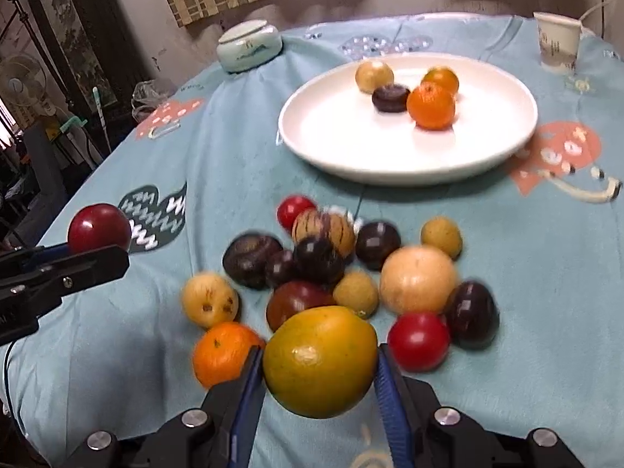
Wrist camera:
**Would a robot be mistaken if it reported that the yellow-green orange at pixel column 322, row 357 appears left of the red tomato at pixel column 419, row 340 in the camera image?**
no

**Does nudging the white paper cup on its right side, as the camera sees it, move it closer or farther, relative to the yellow-green orange at pixel column 322, row 357?**
closer

**If the photo is flipped horizontally, on which side of the white paper cup would the red tomato at pixel column 419, row 340 appear: right or left?**
right

**Suppose the white paper cup and the red tomato at pixel column 419, row 340 were aligned directly in front of the lens, one behind the other. Which would hide the other, the red tomato at pixel column 419, row 340 or the white paper cup?**
the red tomato

